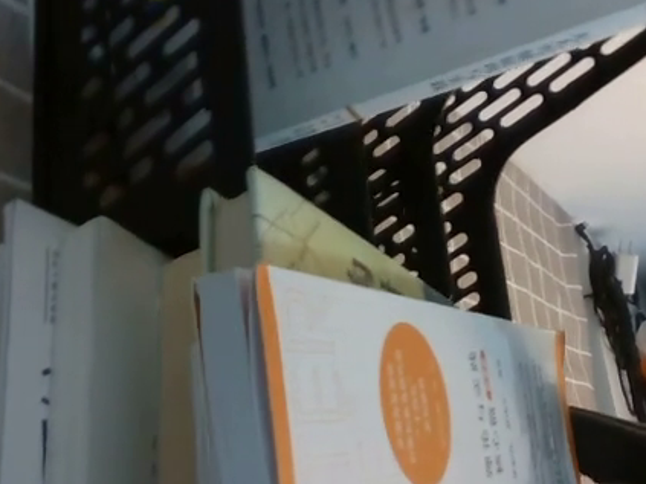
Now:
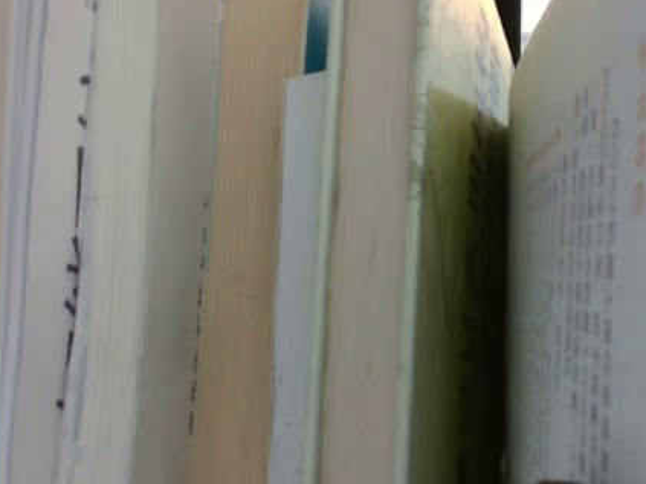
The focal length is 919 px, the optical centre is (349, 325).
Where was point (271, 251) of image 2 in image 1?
[201, 475]
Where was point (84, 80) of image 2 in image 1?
[46, 371]
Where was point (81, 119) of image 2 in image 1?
[45, 400]
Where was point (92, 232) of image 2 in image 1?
[53, 483]
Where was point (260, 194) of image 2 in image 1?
[192, 432]
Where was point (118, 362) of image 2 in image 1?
out of view
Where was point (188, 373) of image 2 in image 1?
out of view
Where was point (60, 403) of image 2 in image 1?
out of view
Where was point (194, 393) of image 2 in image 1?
out of view
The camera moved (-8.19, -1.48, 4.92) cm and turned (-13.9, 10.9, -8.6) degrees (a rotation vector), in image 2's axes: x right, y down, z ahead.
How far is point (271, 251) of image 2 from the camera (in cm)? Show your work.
Match in image 1: (201, 475)
Lens distortion: small
With the camera's turn undone = (201, 475) rotated by (13.9, -10.9, 8.6) degrees = (10, 214)
Disparity in x = 10 − 271 = -261 px
Pixels from centre = 10 − 349 = -339 px
Depth = (focal length × move right − pixels from centre × move ahead) / disparity = (919 × (-8.19) − (-339) × 4.92) / (-261) = (-7526.61 − (-1667.88)) / (-261) = -5858.73 / (-261) = 22.4 cm
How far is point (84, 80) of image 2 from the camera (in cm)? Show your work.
Match in image 1: (46, 371)
Lens distortion: small
With the camera's turn undone = (46, 371) rotated by (13.9, -10.9, 8.6) degrees = (-161, 74)
Disparity in x = -161 − 84 = -245 px
Pixels from centre = -161 − 349 = -510 px
Depth = (focal length × move right − pixels from centre × move ahead) / disparity = (919 × (-8.19) − (-510) × 4.92) / (-245) = (-7526.61 − (-2509.2)) / (-245) = -5017.41 / (-245) = 20.5 cm
